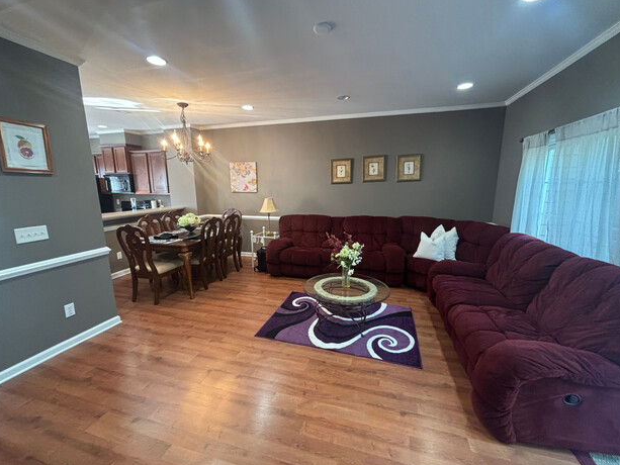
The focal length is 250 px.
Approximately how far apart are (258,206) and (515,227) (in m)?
4.23

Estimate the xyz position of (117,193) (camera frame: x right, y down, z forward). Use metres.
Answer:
(-4.81, -0.96, 6.17)

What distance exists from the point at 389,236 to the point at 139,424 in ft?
12.3

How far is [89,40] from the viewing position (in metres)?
2.00

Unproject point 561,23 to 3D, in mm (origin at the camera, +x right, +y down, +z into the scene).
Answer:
(1867, -1545, 1894)

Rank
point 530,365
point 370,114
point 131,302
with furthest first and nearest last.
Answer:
1. point 370,114
2. point 131,302
3. point 530,365

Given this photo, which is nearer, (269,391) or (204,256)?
(269,391)

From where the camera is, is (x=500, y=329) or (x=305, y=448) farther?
(x=500, y=329)

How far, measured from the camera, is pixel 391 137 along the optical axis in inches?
170

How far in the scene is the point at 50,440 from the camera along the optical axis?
148cm

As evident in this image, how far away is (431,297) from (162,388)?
290cm

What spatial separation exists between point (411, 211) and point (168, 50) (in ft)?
13.0

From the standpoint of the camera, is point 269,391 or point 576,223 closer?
point 269,391

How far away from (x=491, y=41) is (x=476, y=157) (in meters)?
2.26

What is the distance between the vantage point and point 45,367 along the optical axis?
2.08 m

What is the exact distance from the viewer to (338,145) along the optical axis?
15.0 ft

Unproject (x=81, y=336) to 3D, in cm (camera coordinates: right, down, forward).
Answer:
(-227, 104, 243)

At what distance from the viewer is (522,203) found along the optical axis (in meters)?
3.04

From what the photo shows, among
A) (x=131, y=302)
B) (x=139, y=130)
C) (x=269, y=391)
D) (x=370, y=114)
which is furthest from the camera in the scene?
(x=139, y=130)

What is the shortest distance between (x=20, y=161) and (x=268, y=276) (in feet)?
10.1

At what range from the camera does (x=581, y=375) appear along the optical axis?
52.5 inches

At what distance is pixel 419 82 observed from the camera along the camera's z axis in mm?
2946

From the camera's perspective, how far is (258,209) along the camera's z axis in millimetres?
5201
